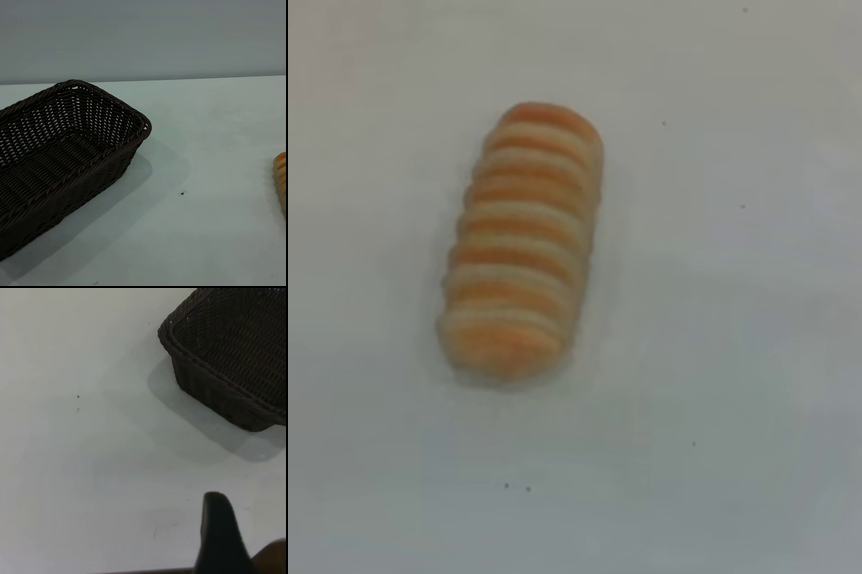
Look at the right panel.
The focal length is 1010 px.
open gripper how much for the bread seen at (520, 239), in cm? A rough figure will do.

Around 6 cm

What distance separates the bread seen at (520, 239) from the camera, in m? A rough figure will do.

Around 0.46 m

